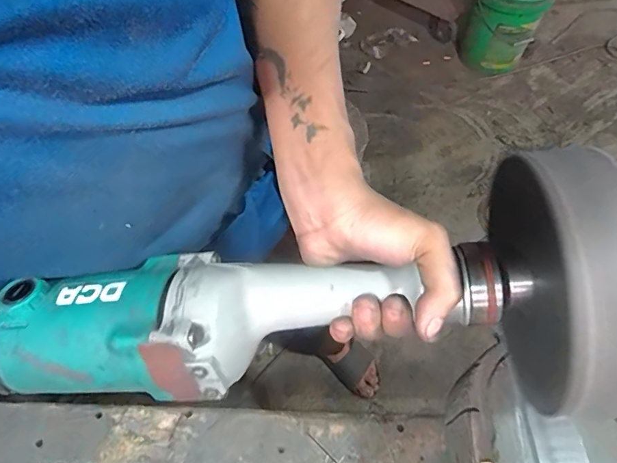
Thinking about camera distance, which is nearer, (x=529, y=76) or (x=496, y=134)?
(x=496, y=134)

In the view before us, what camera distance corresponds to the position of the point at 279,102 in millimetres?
314

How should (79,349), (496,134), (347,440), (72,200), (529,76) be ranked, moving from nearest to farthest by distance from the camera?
(72,200), (79,349), (347,440), (496,134), (529,76)

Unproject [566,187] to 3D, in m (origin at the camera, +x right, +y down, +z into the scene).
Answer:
(0.137, -0.024, 0.235)

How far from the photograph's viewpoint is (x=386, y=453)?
45.9cm

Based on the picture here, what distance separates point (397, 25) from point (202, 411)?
6.831ft

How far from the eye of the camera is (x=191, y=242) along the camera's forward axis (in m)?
0.367

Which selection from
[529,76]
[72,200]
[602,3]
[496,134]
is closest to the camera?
[72,200]

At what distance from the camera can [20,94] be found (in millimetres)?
177

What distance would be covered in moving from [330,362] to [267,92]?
1.146 meters

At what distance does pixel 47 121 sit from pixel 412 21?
87.08 inches

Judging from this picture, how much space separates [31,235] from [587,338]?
0.973 ft

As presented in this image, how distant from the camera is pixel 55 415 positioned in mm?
480

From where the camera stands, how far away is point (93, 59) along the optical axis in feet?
0.587

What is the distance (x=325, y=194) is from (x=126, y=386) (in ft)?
0.595

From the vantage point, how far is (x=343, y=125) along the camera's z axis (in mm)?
301

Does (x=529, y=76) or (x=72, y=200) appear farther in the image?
(x=529, y=76)

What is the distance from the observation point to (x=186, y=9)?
0.192m

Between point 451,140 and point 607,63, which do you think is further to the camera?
point 607,63

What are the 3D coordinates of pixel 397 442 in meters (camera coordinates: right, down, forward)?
(0.091, 0.216, 0.463)

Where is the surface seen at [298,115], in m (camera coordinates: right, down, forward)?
(-0.007, -0.081, 0.304)

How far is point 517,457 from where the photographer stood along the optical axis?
0.324m

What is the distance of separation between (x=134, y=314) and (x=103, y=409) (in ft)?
0.873
